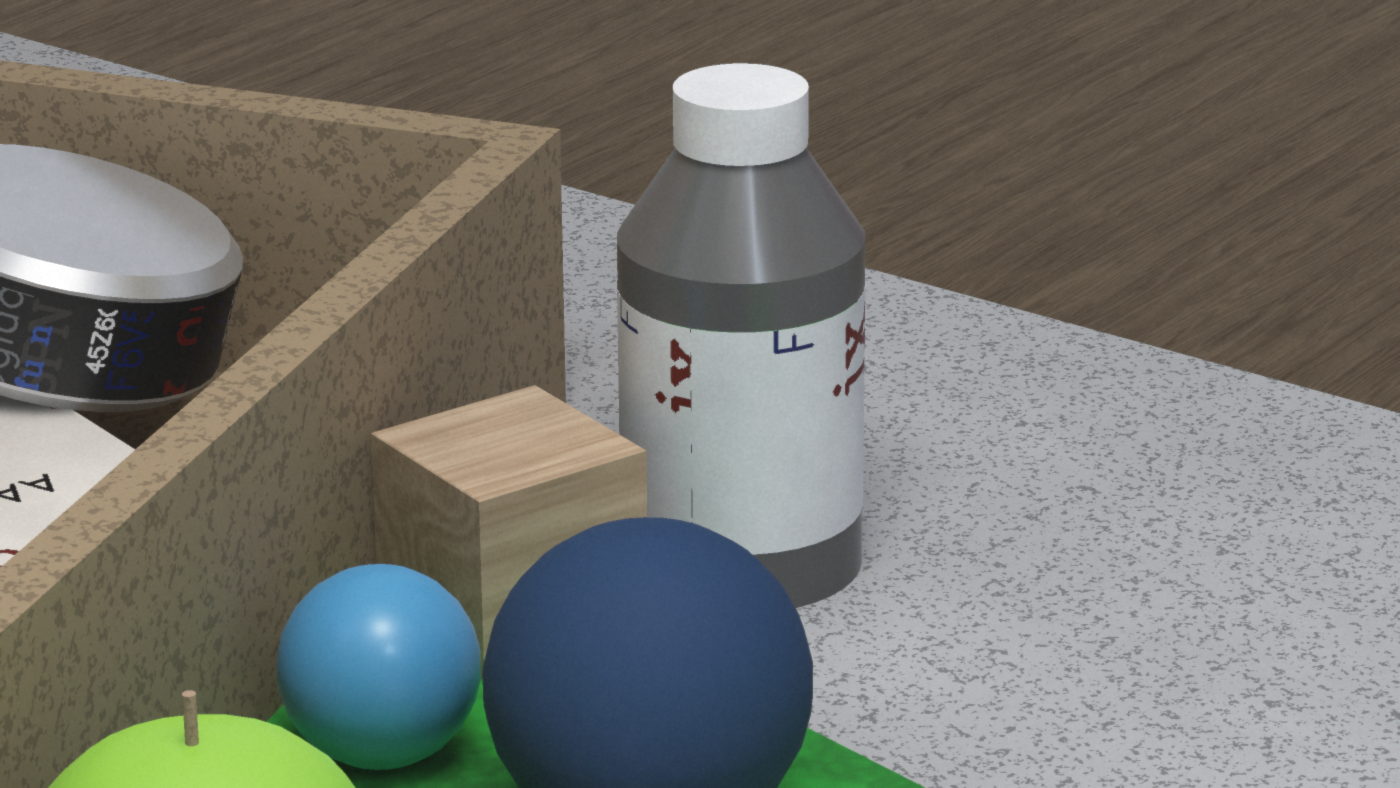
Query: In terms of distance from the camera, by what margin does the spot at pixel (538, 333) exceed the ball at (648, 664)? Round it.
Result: 0.21 m
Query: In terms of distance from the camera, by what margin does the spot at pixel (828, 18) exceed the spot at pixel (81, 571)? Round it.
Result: 3.39 m
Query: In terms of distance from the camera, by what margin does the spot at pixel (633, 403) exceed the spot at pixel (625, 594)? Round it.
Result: 0.12 m
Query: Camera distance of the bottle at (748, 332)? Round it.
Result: 0.92 m
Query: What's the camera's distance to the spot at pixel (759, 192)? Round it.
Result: 0.92 m
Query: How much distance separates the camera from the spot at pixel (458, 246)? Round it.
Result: 0.97 m
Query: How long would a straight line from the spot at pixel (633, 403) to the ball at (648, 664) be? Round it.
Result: 0.14 m
